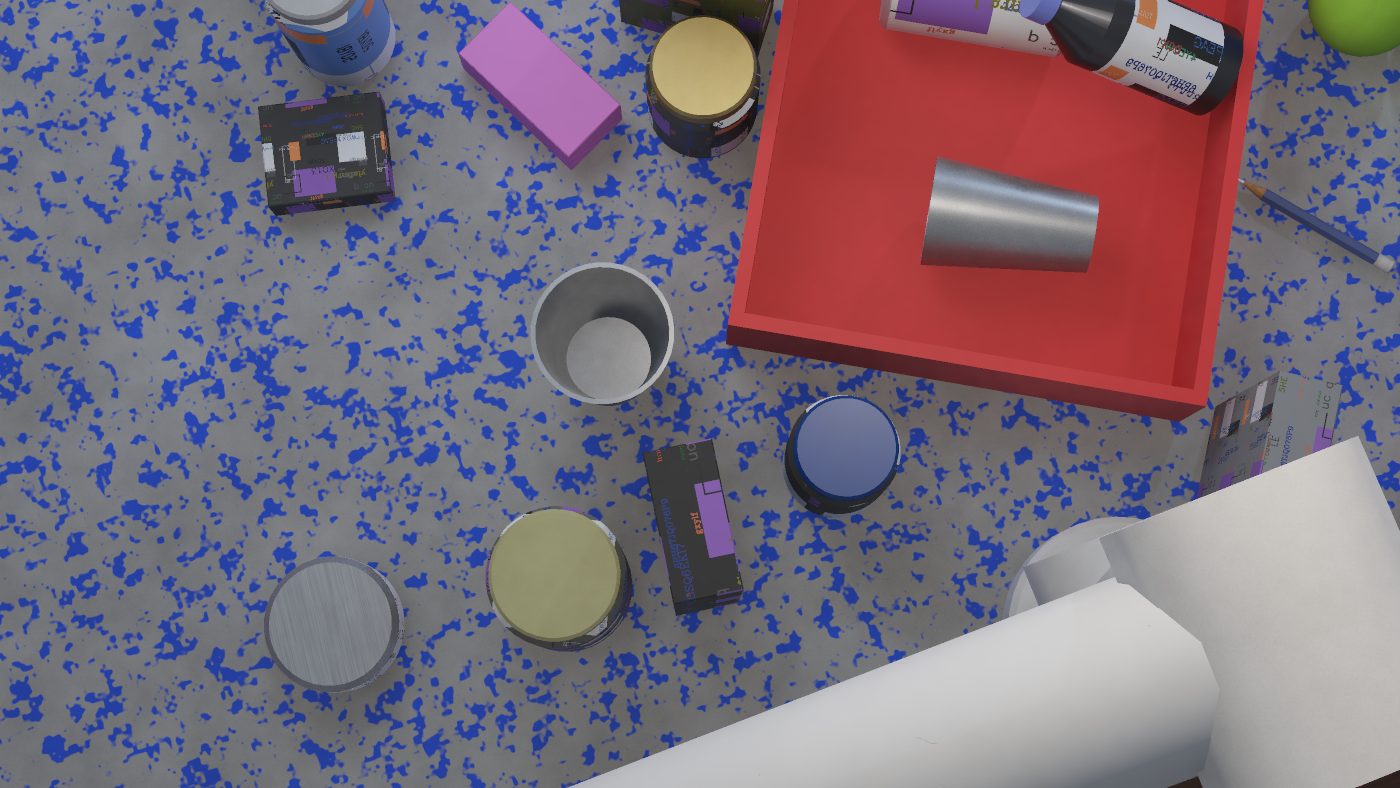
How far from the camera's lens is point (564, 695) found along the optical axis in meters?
1.376

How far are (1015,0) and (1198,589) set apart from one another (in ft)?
2.157

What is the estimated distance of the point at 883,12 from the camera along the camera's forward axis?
139.0 cm

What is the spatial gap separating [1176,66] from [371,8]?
501 millimetres

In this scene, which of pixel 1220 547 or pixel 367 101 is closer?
pixel 1220 547

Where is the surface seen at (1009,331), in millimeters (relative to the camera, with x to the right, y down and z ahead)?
(203, -41, 1406)

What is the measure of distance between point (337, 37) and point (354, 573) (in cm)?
33.4

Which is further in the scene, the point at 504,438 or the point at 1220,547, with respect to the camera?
the point at 504,438

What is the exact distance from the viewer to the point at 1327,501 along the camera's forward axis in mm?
796

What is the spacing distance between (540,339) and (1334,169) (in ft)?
1.778

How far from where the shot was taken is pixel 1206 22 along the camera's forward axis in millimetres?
1346

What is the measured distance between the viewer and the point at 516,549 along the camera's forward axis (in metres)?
1.252

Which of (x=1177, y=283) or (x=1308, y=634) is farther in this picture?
(x=1177, y=283)

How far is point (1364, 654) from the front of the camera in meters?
0.784

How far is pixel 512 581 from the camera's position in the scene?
49.20 inches

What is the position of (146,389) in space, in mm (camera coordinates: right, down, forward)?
(-361, -3, 1402)

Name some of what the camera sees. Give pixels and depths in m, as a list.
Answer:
- block (540, 86): 1.393 m

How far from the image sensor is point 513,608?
4.093ft
